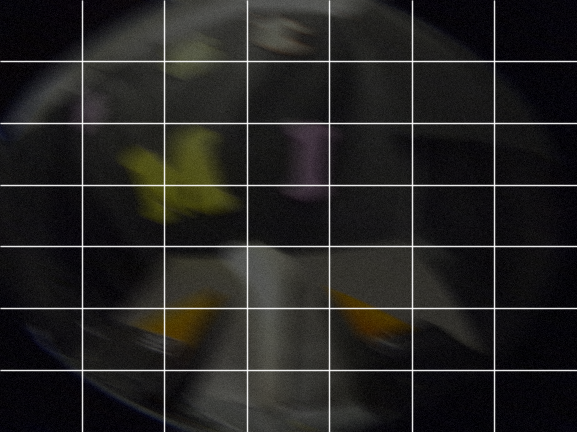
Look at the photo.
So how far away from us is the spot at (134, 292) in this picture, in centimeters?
Close to 25.6 centimetres.
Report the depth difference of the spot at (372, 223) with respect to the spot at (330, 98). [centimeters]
18.4 centimetres farther.
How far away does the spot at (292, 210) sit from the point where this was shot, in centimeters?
About 70.8 centimetres from the camera.
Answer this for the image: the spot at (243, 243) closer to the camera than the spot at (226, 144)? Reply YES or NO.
NO
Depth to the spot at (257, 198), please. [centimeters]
Estimated at 67.3 centimetres.
